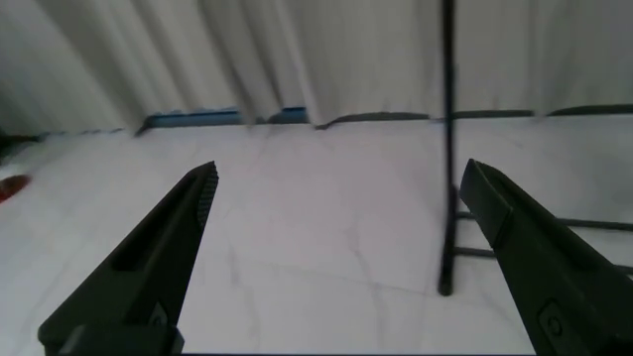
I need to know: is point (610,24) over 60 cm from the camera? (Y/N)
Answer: Y
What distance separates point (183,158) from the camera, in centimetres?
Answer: 184.0 cm
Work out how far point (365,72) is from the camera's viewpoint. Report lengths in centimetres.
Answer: 156.3 cm
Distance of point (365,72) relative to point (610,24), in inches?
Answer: 35.4 in
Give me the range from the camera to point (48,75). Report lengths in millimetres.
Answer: 2304 mm
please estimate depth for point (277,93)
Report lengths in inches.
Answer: 69.4 in
